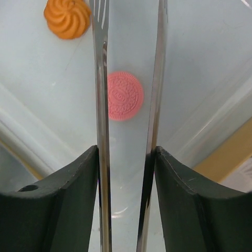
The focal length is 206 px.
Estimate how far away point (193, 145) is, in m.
0.196
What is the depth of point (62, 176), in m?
0.089
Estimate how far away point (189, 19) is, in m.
0.187
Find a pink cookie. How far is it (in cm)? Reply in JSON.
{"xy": [124, 95], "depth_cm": 19.1}
